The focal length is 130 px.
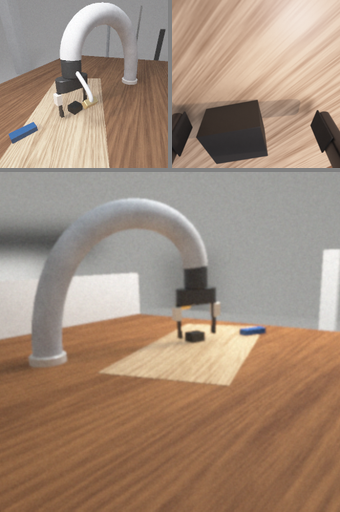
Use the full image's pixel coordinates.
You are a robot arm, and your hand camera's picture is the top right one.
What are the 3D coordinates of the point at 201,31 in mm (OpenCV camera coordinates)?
(-34, -32, 81)

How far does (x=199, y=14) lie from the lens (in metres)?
0.076

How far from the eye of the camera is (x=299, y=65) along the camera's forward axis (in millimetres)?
99

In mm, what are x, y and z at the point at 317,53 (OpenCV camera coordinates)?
(44, -22, 94)

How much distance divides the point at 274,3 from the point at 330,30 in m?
0.041

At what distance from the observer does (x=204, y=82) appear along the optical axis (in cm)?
10.3

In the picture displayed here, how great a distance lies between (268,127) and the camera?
138 millimetres

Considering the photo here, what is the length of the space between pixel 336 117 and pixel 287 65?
0.086 meters

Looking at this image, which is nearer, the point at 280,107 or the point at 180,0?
the point at 180,0

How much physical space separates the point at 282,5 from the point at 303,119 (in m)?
0.107

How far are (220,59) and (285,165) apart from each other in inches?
7.09

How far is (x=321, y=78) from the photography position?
0.107 m

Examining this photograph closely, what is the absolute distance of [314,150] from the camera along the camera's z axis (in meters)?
0.170

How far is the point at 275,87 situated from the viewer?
109 mm

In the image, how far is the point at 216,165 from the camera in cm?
17.8
